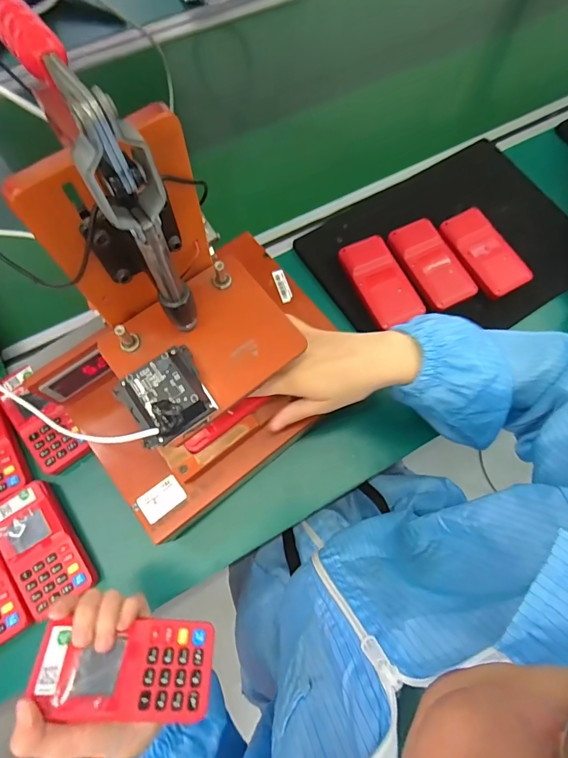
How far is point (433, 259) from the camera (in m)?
0.512
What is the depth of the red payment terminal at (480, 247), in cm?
53.2
